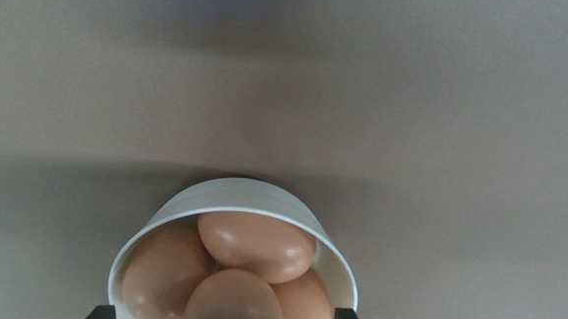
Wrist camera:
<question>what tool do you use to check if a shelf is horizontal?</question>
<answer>a spirit level</answer>
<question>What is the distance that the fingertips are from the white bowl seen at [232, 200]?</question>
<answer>5.1 cm</answer>
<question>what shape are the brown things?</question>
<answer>they're smooth and oval, with rounded ends.</answer>
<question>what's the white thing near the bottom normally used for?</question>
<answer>holding or serving food</answer>
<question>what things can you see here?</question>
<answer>a white bowl with several brown eggs in it, on a plain greyish surface.</answer>
